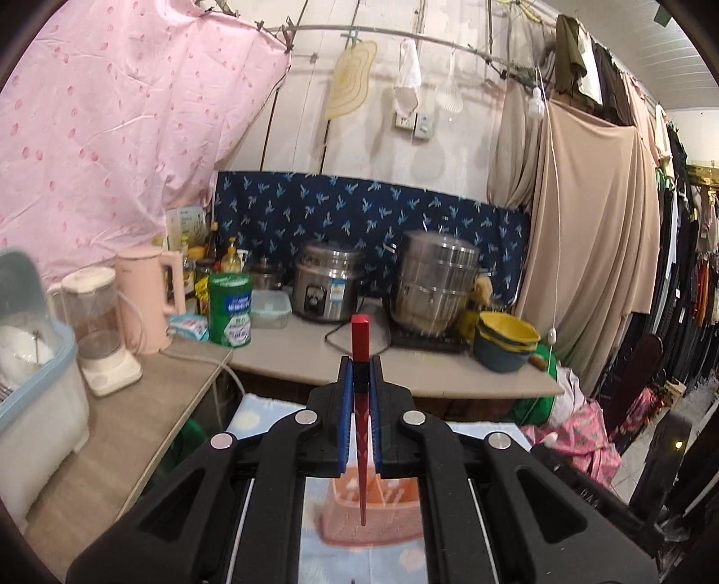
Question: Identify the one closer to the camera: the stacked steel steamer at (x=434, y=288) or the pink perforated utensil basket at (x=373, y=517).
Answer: Pretty sure it's the pink perforated utensil basket.

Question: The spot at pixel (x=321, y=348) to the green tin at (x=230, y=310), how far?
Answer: It comes to 0.287 m.

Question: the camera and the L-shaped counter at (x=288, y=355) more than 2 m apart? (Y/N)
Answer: N.

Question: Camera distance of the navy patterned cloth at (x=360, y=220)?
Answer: The depth is 1.119 m.

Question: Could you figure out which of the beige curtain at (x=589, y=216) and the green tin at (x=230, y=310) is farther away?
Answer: That's the beige curtain.

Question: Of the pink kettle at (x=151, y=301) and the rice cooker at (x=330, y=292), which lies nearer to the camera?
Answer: The pink kettle is the nearer one.

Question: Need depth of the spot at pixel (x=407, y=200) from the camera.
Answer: About 1.095 m from the camera.

